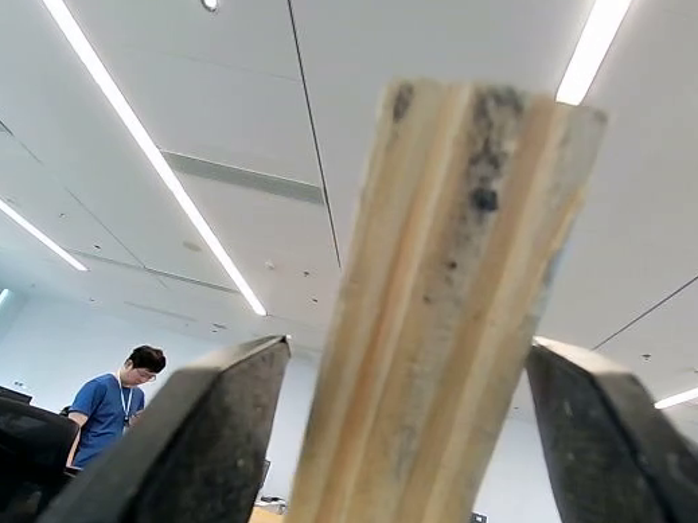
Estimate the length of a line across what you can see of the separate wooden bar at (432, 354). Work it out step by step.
Actual span ≈ 4.0 cm
Opposite edges: (331, 330), (520, 375)
Span in pixels = sqrt((520 - 331)^2 + (375 - 330)^2) = 194 px
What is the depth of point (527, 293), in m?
0.080
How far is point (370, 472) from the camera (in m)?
0.087
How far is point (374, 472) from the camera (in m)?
0.087
